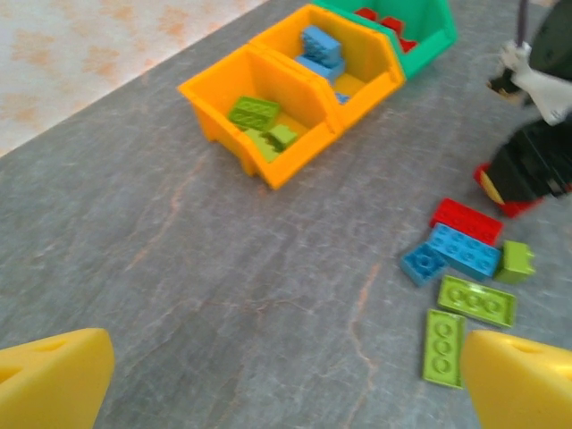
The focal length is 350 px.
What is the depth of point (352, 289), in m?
0.367
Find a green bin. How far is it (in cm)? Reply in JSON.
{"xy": [429, 40], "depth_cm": 48.9}
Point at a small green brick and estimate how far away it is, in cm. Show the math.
Pixel: (516, 261)
Edges: (511, 283), (521, 243)
Span in pixels = sqrt((521 - 511)^2 + (283 - 243)^2) = 41 px
True span: about 4.0 cm
Distance = focal length * true span / span in pixels = 350 * 4.0 / 41 = 34.1 cm
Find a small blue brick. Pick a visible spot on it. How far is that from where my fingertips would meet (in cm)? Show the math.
Where the fingertips would meet: at (286, 345), depth: about 9.4 cm
Small blue brick: at (420, 263), depth: about 35.7 cm
Forward = object depth - fingertip depth = 35.7 - 9.4 = 26.3 cm
Right of the fingertips: about 14.0 cm
Down from the fingertips: about 1.4 cm
Straight-line distance = sqrt(forward^2 + right^2 + down^2) = sqrt(26.3^2 + 14.0^2 + 1.4^2) = 29.8 cm
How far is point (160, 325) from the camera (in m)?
0.371
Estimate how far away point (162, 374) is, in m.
0.345
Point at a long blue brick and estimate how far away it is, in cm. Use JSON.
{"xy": [462, 251], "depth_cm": 35.4}
